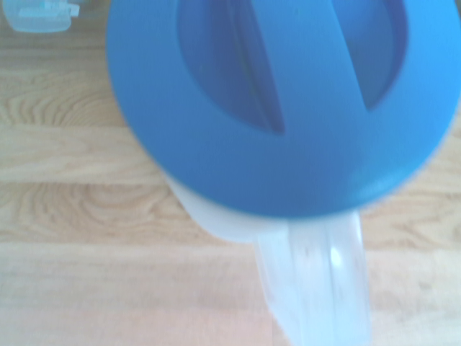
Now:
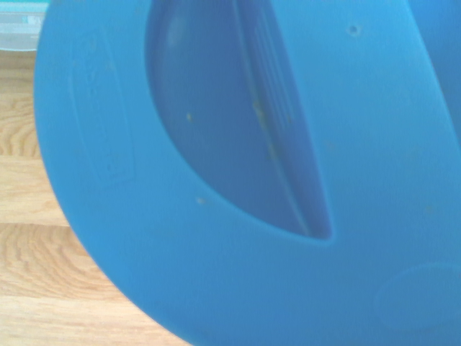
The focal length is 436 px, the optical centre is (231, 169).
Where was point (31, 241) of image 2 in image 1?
[55, 196]
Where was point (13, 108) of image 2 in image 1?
[33, 83]
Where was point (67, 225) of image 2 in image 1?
[86, 183]
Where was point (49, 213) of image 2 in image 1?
[69, 172]
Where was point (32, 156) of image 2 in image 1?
[53, 124]
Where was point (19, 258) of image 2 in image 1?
[46, 212]
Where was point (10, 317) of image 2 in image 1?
[40, 261]
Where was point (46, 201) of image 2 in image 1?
[66, 163]
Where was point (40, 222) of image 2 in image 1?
[62, 180]
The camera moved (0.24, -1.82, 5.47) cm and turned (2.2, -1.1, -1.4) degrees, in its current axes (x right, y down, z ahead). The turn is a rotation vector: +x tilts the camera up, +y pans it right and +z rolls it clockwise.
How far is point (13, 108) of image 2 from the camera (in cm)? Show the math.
In image 1: (33, 83)
Lens distortion: small
Corrected for the turn = (33, 83) rotated by (-2.2, 1.1, 1.4) degrees = (46, 96)
Shift in x = 46 - 13 = 33 px
Pixels from centre = 46 - 231 = -185 px
Depth = (focal length * move right - pixels from centre * move ahead) / shift = (436 * 0.24 - (-185) * 5.47) / 33 = (104.64 - (-1011.95)) / 33 = 1116.59 / 33 = 33.8 cm
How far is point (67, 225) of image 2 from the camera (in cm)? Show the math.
In image 1: (86, 183)
Lens distortion: small
Corrected for the turn = (86, 183) rotated by (-2.2, 1.1, 1.4) degrees = (94, 196)
Shift in y = 196 - 225 = -29 px
Pixels from centre = 196 - 169 = 27 px
Depth = (focal length * move down - pixels from centre * move ahead) / shift = (436 * (-1.82) - 27 * 5.47) / (-29) = (-793.52 - 147.69) / (-29) = -941.21 / (-29) = 32.5 cm
